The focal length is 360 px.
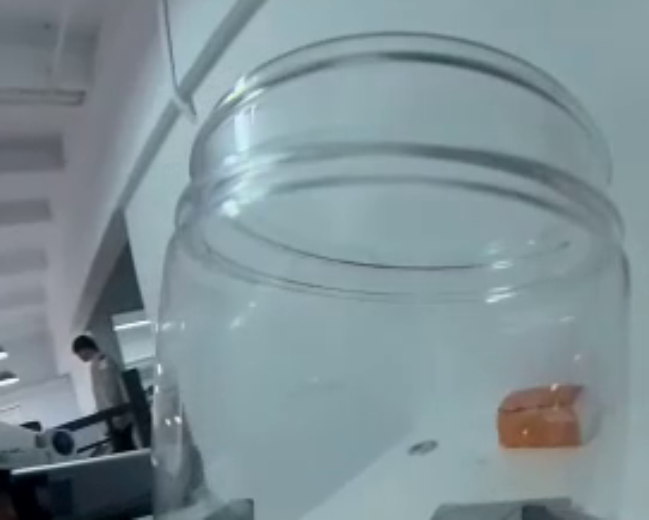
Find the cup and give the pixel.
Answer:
(393, 327)

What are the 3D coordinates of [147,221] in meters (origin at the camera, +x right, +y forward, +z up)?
(-0.927, 1.868, 0.216)

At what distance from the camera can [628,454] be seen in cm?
35.4

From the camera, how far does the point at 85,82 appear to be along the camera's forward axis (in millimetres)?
2516

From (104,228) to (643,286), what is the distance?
271.1 centimetres

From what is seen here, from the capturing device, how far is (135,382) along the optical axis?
2818 millimetres

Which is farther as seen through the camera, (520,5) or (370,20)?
(370,20)

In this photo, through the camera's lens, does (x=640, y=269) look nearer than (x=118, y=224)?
Yes

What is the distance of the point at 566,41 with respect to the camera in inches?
20.23

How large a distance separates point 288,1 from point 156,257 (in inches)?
51.34

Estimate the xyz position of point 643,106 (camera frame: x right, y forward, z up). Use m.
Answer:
(0.484, 0.431, 0.267)

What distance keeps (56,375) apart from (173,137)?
513.2cm

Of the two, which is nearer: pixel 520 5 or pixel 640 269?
pixel 640 269

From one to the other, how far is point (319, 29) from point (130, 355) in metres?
4.06

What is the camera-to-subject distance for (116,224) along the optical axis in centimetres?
226.1

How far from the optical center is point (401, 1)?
2.484 feet

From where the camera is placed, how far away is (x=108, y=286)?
311.1 centimetres

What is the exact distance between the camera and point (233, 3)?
113.4cm
